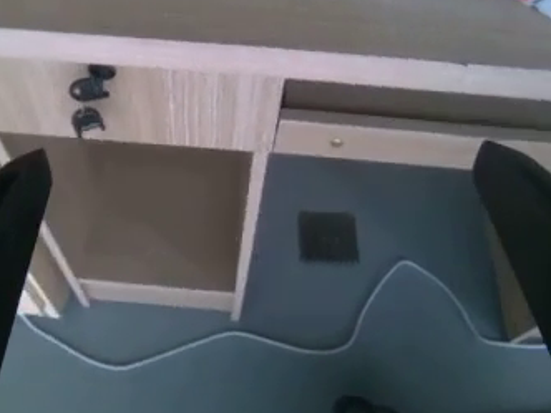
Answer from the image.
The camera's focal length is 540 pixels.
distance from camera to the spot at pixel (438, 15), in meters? About 0.432 m from the camera.
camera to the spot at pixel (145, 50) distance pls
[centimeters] Looks like 39.2 cm.
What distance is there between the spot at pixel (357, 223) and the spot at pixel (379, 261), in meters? 0.091 m
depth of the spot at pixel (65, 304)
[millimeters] 1023 mm.
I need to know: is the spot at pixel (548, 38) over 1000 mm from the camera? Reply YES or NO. NO
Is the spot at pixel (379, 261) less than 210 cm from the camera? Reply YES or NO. YES
